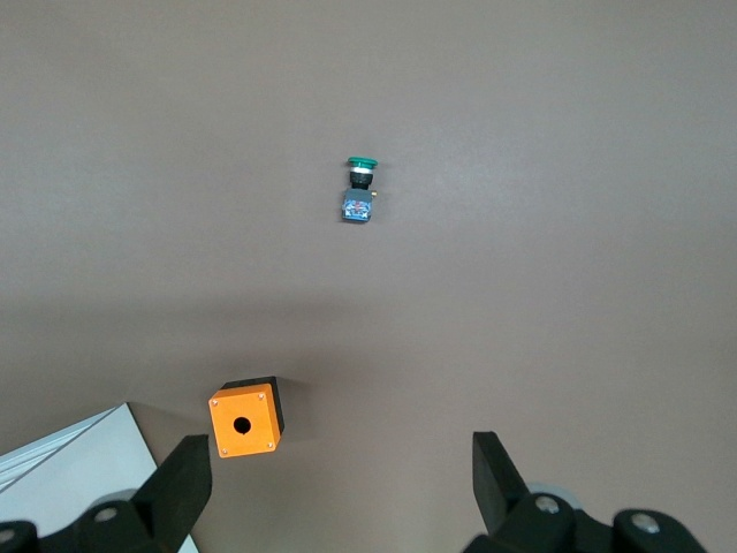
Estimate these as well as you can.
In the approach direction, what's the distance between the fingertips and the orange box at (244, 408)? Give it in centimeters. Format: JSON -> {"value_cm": 37.3}
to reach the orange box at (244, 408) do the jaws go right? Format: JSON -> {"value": false}
